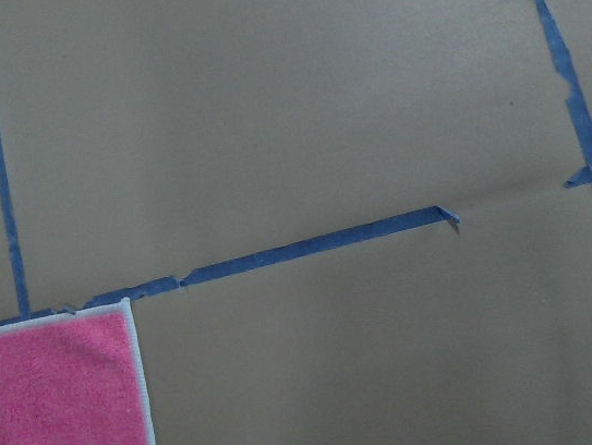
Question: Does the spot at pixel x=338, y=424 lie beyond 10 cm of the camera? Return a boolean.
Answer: True

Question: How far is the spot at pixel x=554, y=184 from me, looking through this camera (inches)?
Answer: 11.4 in or so.

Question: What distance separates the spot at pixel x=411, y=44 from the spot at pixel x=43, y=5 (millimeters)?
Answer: 288 mm

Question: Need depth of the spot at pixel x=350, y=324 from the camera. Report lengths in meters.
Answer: I'd say 0.315 m.

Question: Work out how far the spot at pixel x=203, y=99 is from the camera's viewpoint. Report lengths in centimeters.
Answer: It's about 35.6 cm away.

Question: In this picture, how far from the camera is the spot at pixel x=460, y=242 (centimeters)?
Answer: It's roughly 30.1 cm from the lens.

